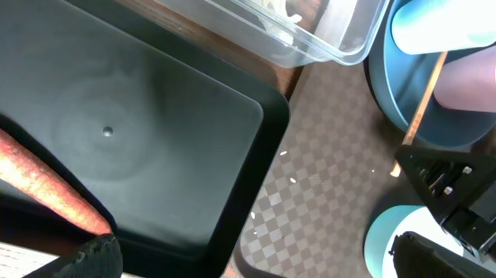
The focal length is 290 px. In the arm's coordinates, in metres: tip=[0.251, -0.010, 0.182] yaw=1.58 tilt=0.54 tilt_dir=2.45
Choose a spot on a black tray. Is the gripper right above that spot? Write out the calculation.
Black tray: pixel (154, 125)
Spot straight below the gripper: (180, 169)
Gap right in the image ≈ -0.023 m
Gap up in the image ≈ 0.042 m
Image right, in the arm's axes = (cos(yaw), sin(yaw)) = (cos(1.58), sin(1.58)) = (-0.009, 1.000)
Image up, in the arm's axes = (-sin(yaw), cos(yaw)) = (-1.000, -0.009)
Move = gap right × image right + gap up × image up = -0.023 × (-0.009, 1.000) + 0.042 × (-1.000, -0.009) = (-0.042, -0.023) m
Goal = tip + move = (0.251, -0.010) + (-0.042, -0.023) = (0.209, -0.033) m
Length of the move = √((-0.042)² + (-0.023)²) = 0.048 m
Lined up (within 0.02 m)? 0.048 ≥ 0.02, so no
